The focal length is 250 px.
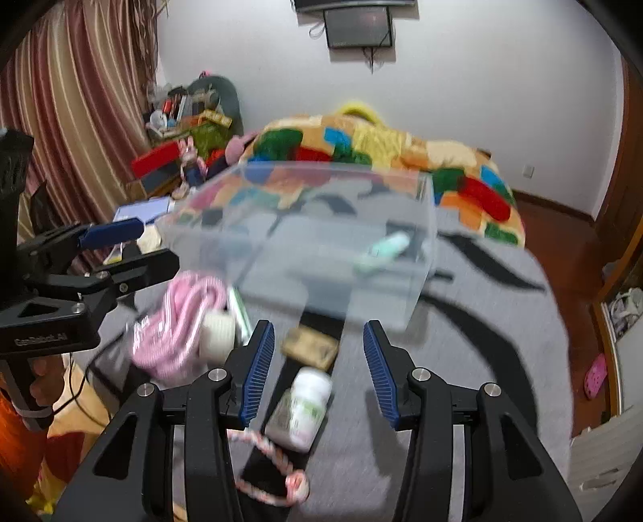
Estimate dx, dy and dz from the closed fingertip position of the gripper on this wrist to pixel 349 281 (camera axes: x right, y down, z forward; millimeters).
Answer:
(22, -26, 45)

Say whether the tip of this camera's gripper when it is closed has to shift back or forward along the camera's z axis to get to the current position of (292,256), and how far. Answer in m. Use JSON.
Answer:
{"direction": "forward", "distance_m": 0.047}

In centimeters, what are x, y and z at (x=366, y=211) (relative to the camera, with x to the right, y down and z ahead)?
(6.4, -7.0, 30.1)

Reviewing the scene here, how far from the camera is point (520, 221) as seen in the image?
0.456 meters

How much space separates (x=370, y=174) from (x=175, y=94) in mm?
2061

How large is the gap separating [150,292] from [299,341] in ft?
0.653

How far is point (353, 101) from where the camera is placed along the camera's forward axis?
1378 mm

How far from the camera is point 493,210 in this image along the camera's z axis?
0.483 m

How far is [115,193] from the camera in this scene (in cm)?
126.6

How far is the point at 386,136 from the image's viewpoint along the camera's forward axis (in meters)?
0.739

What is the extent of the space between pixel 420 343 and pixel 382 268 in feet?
0.254

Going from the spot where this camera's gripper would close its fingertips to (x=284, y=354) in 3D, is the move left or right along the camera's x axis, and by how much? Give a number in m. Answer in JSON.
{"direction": "left", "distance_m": 0.026}

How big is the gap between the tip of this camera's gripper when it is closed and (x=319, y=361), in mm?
51

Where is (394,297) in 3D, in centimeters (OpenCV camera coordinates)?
(5.6, 2.2, 17.0)

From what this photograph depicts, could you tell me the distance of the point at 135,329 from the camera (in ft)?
0.581

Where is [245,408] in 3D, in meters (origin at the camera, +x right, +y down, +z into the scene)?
(-0.022, 0.044, 0.066)

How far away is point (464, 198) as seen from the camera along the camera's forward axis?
0.513 meters

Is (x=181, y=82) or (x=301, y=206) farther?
(x=181, y=82)

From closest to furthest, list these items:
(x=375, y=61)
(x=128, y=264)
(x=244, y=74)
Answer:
1. (x=128, y=264)
2. (x=375, y=61)
3. (x=244, y=74)

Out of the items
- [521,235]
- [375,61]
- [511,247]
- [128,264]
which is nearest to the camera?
[128,264]

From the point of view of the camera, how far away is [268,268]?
0.646 feet

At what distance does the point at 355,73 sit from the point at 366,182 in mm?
1496

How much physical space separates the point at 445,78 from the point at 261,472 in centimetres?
181.1

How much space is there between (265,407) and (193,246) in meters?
0.156

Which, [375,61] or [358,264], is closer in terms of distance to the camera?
[358,264]

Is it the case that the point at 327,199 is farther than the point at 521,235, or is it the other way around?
the point at 521,235

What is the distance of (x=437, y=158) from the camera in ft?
2.165
